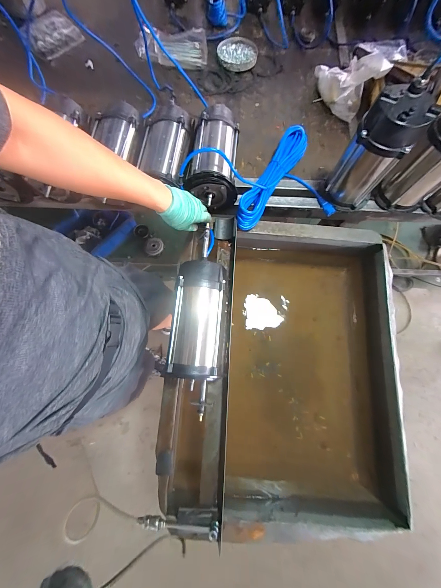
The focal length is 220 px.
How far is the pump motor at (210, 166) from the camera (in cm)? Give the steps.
Edge pixels: (213, 104), (211, 213)
Real size ≈ 29.9 cm
Apparent size = √((213 − 211)² + (213 − 104)²) = 109 px
Distance = focal length × real size / apparent size = 220 × 29.9 / 109 = 60.3 cm
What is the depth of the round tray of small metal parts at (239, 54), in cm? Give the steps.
Edge pixels: (216, 54), (258, 54)
Real size ≈ 14.8 cm
Apparent size = 258 − 216 = 42 px
Distance = focal length × real size / apparent size = 220 × 14.8 / 42 = 77.5 cm
